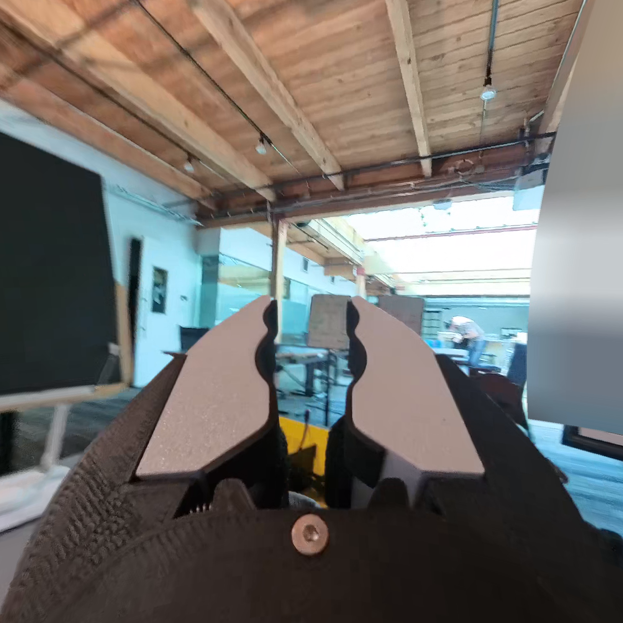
checking depth order, the spot at pixel column 322, row 306 or the bin at column 298, row 432 nearer the camera?
the bin at column 298, row 432
Could you estimate how far the black board at column 25, row 253 is from the camera?
1.6 feet
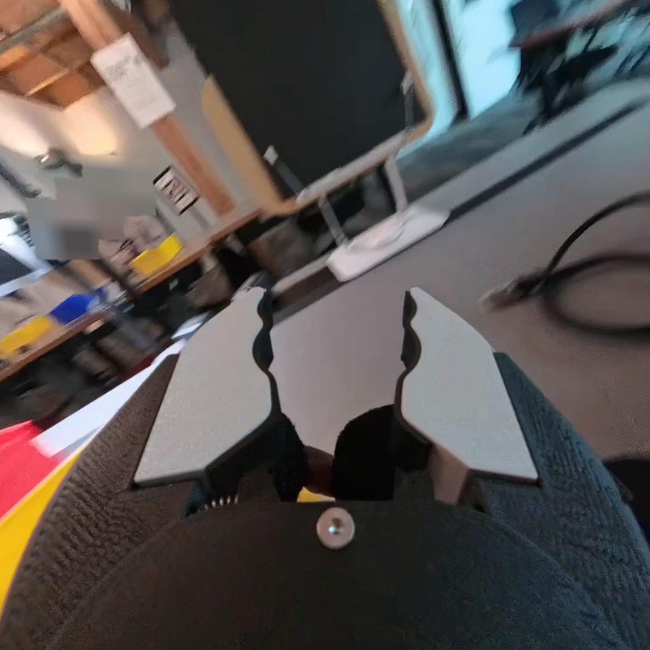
checking depth order, the white stand at column 389, row 235 or the spot at pixel column 568, row 368 nearer the camera?
the spot at pixel column 568, row 368
Could you estimate how far the spot at pixel column 640, row 0 is from the camera?
5.1 feet
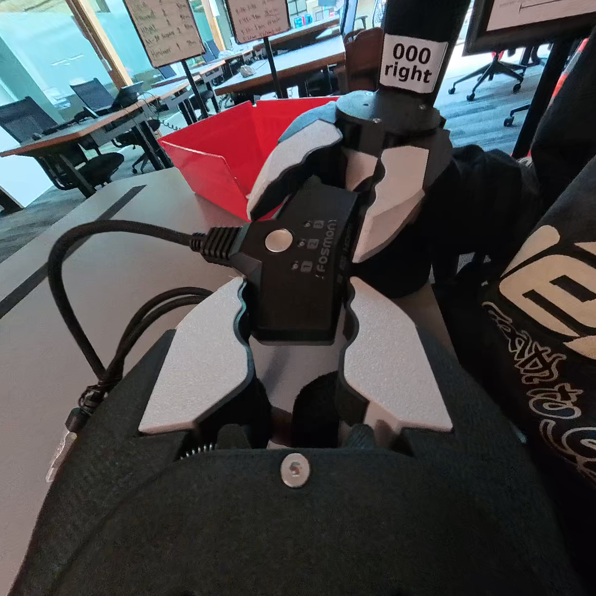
checking depth order, the grey table at column 129, row 258 or the black HDMI switch at column 296, row 300 nearer the camera?
the black HDMI switch
Could you estimate how far the spot at pixel column 79, row 90 is from the camera?
9.4 feet
